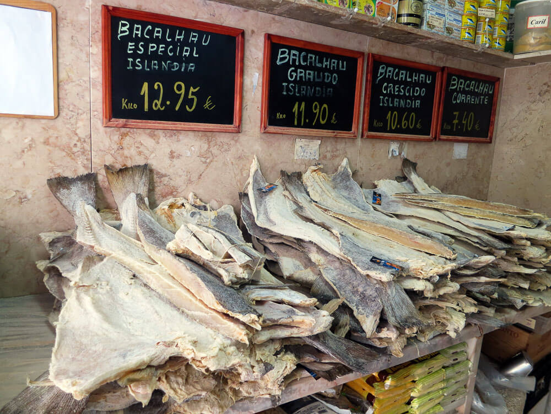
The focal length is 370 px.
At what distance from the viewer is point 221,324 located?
35.4 inches

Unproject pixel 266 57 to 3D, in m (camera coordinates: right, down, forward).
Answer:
(-0.04, -0.75, 1.86)

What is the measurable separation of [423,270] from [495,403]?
1331mm

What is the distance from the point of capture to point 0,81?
1.35m

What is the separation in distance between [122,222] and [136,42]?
752 mm

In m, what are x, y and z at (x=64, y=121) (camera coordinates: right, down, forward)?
(-0.85, -0.34, 1.49)

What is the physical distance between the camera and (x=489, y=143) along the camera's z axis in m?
2.91

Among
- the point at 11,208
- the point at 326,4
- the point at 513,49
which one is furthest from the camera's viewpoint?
the point at 513,49

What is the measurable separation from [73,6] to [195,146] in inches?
28.0

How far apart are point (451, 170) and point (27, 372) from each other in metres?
2.73

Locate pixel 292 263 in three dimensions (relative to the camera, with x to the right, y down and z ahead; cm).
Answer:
(7, 22, 147)

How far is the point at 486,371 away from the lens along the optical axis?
2.19 metres

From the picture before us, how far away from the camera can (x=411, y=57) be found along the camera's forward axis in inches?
93.1

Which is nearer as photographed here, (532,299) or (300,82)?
(532,299)

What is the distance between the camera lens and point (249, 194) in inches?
69.1

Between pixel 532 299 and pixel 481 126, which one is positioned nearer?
pixel 532 299

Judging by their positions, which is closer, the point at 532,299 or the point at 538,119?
the point at 532,299

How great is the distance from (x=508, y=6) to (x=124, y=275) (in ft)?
8.83

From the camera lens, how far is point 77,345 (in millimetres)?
836

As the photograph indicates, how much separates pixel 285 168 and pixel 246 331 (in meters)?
1.30

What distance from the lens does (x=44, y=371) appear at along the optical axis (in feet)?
3.42

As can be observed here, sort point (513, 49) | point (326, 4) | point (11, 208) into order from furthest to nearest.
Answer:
point (513, 49) → point (326, 4) → point (11, 208)

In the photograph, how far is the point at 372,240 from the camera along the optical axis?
1478 mm
